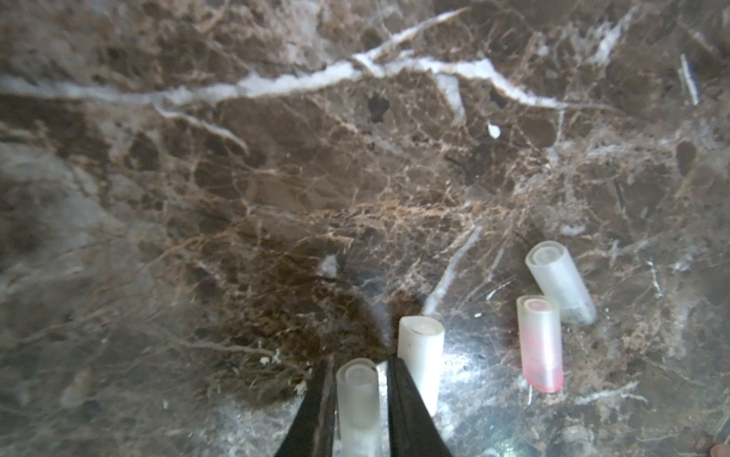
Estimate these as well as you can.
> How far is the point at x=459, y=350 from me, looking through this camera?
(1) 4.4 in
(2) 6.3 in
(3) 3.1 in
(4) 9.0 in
(1)
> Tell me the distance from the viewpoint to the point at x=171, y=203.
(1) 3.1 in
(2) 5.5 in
(1)
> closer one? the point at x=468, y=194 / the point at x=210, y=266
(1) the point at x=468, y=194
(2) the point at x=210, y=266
(2)
